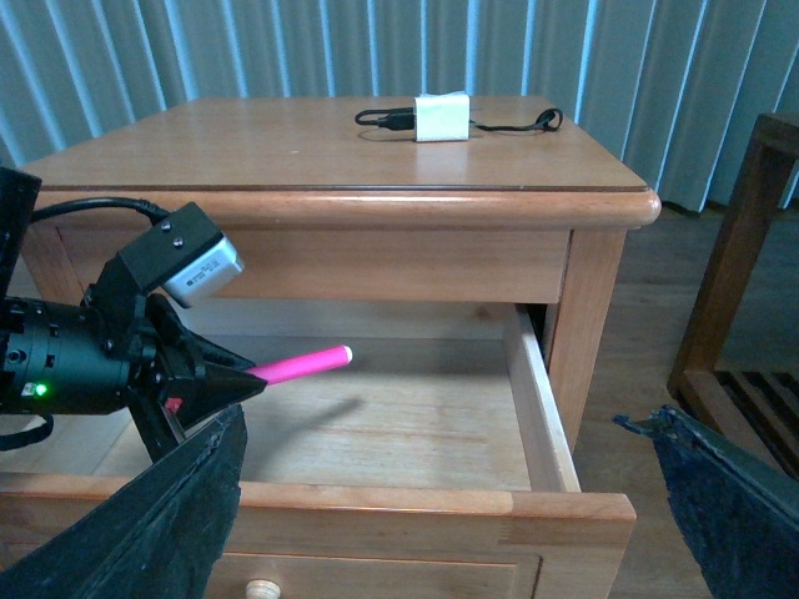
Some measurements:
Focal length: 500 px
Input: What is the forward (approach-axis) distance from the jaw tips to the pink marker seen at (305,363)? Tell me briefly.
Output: About 206 millimeters.
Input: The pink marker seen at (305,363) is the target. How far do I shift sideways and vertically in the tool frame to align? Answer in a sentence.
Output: Go 75 millimeters left and 141 millimeters down.
